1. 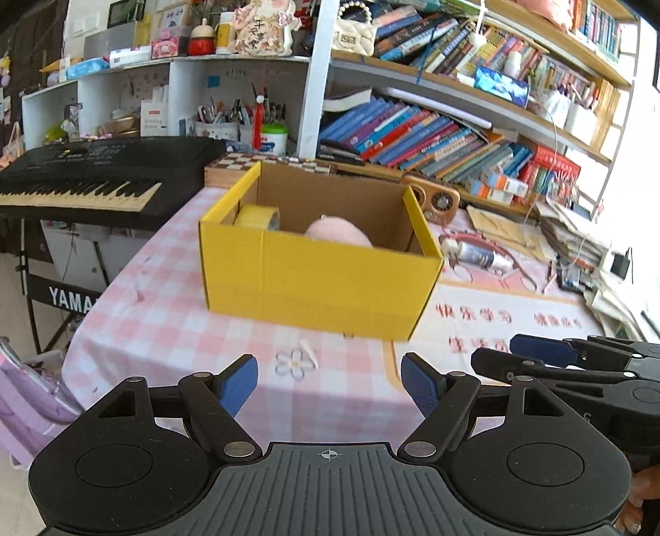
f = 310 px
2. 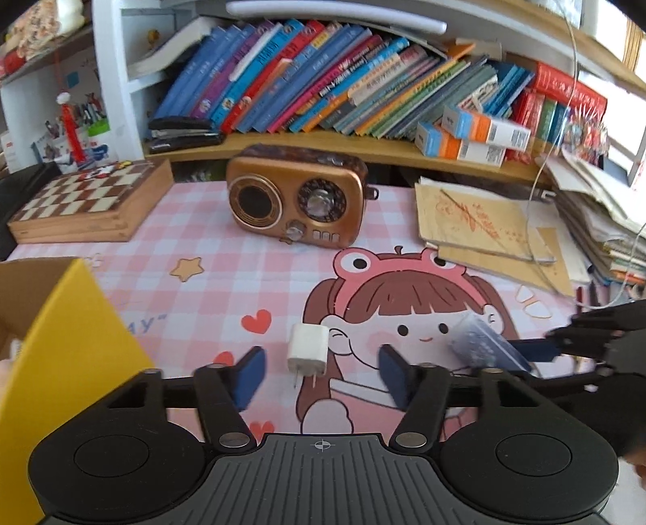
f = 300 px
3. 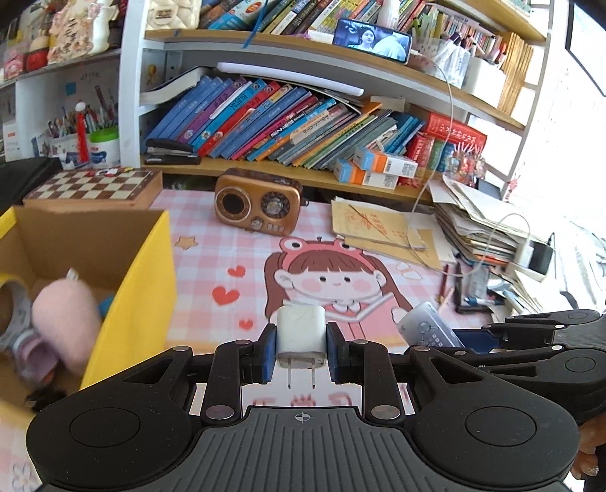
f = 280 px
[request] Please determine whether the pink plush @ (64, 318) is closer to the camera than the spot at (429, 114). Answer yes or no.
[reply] Yes.
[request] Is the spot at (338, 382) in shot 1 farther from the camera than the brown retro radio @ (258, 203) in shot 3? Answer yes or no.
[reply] No.
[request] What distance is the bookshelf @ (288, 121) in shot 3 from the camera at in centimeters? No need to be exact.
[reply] 56 centimeters.
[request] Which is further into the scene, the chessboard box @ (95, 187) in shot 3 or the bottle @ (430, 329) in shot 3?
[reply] The chessboard box.
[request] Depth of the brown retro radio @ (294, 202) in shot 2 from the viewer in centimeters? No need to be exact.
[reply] 27 centimeters.
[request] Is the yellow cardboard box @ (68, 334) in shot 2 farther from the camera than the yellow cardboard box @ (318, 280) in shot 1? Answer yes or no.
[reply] No.
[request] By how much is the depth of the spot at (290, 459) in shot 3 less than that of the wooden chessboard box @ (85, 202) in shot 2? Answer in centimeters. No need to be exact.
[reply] 24 centimeters.
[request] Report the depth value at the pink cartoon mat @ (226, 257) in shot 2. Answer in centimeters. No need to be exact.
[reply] 29 centimeters.
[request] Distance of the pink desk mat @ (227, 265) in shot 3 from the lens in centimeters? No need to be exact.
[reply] 38 centimeters.
